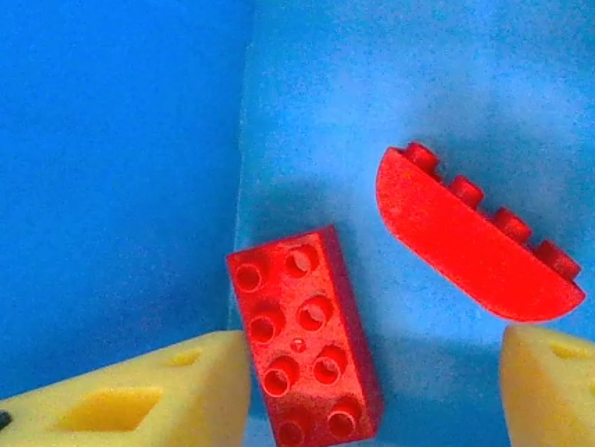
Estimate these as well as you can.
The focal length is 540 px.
**Would it be wrong to say the red half-round brick seen at <470, 240> is in the right half of the picture?**
no

**If the red half-round brick seen at <470, 240> and the red rectangular brick seen at <301, 338> traded places, would the red half-round brick seen at <470, 240> end up to the right or left of the red rectangular brick seen at <301, 338>?**
left

